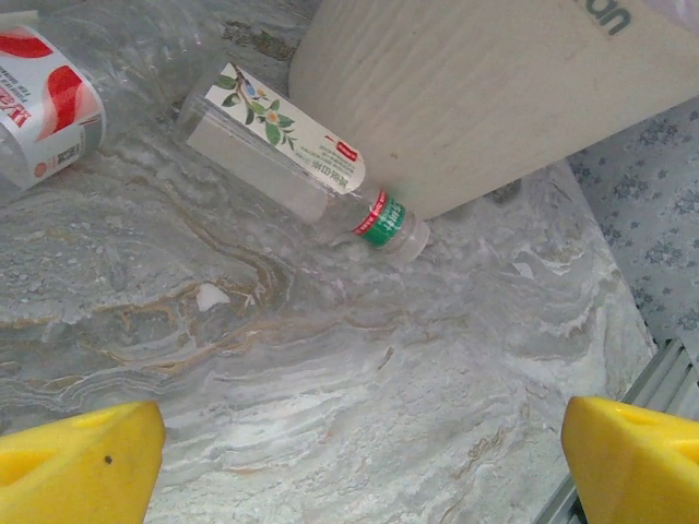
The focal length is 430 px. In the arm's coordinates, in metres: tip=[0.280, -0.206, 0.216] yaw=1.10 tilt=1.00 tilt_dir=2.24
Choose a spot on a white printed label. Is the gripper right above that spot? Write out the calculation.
White printed label: pixel (51, 111)
Going straight down, the gripper lands at: (172, 440)
Gap right in the picture: about -0.096 m
Gap up in the picture: about 0.149 m
Picture right, in the arm's axes = (cos(yaw), sin(yaw)) = (cos(1.10), sin(1.10)) = (0.454, 0.891)
Picture up, in the arm's axes = (-sin(yaw), cos(yaw)) = (-0.891, 0.454)
Move = gap right * picture right + gap up * picture up = -0.096 * (0.454, 0.891) + 0.149 * (-0.891, 0.454) = (-0.176, -0.018) m
Target = tip + move = (0.280, -0.206) + (-0.176, -0.018) = (0.104, -0.224) m
Length of the move = sqrt((-0.176)^2 + (-0.018)^2) = 0.177 m
Lined up (within 0.02 m)? 0.177 >= 0.02, so no
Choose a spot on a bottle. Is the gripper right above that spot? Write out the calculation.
Bottle: pixel (236, 122)
Going straight down, the gripper lands at: (172, 440)
Gap right in the picture: about -0.005 m (as if seen from straight overhead; perspective puts the point's pixel right of the landing spot)
Gap up in the picture: about 0.186 m
Picture right, in the arm's axes = (cos(yaw), sin(yaw)) = (cos(1.10), sin(1.10)) = (0.454, 0.891)
Picture up, in the arm's axes = (-sin(yaw), cos(yaw)) = (-0.891, 0.454)
Move = gap right * picture right + gap up * picture up = -0.005 * (0.454, 0.891) + 0.186 * (-0.891, 0.454) = (-0.168, 0.080) m
Target = tip + move = (0.280, -0.206) + (-0.168, 0.080) = (0.112, -0.126) m
Length of the move = sqrt((-0.168)^2 + 0.080^2) = 0.186 m
Lined up (within 0.02 m)? 0.186 >= 0.02, so no
